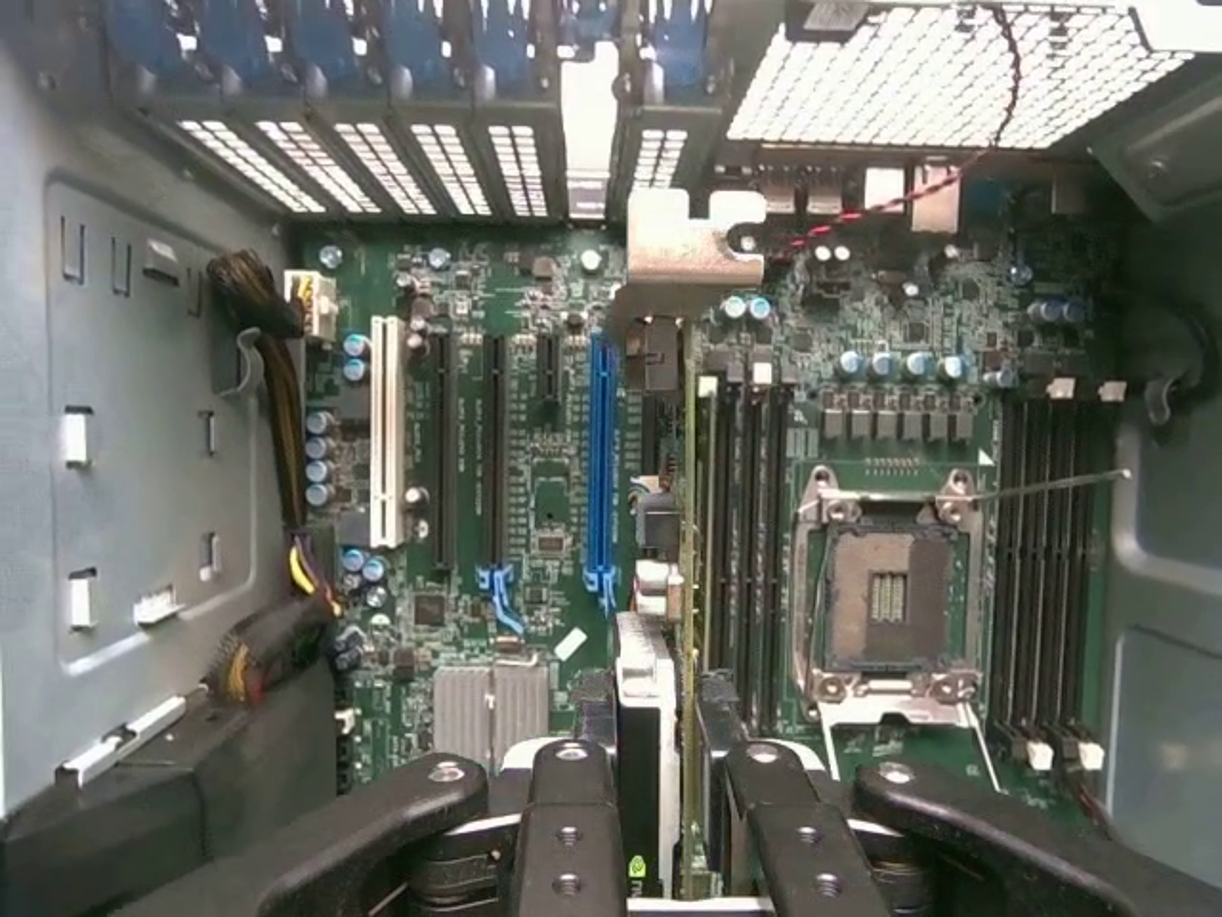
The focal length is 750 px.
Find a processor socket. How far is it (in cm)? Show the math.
Location: (890, 593)
Edges: (883, 715), (889, 491)
Size in the image = sqrt((889 - 883)^2 + (715 - 491)^2) = 224 px
Physical size: about 8.8 cm
Distance = focal length * physical size / size in the image = 750 * 8.8 / 224 = 29.5 cm
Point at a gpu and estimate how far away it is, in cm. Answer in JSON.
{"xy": [650, 719], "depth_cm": 13.0}
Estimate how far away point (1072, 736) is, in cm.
29.3
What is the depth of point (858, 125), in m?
0.241
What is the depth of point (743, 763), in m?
0.107
